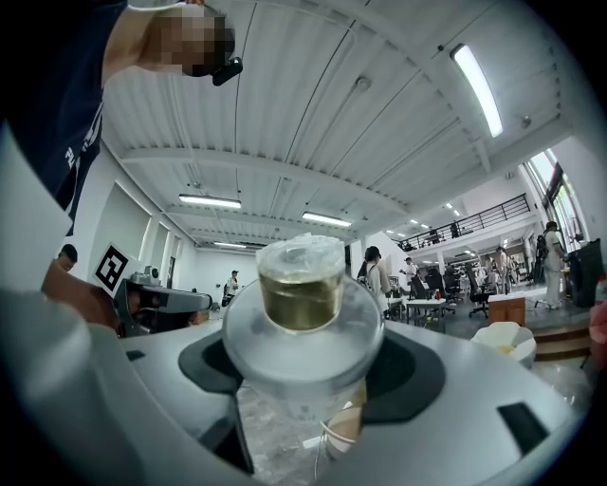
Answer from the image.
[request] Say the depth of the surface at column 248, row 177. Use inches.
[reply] I'd say 90 inches.
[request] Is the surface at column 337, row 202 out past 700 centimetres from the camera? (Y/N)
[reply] N
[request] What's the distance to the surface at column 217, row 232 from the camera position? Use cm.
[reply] 476 centimetres, roughly.
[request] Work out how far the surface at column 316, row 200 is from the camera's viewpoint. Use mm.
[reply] Somewhere near 3012 millimetres.
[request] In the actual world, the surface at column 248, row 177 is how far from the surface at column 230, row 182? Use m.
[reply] Around 0.40 metres.
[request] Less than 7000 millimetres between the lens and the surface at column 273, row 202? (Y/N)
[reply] Y
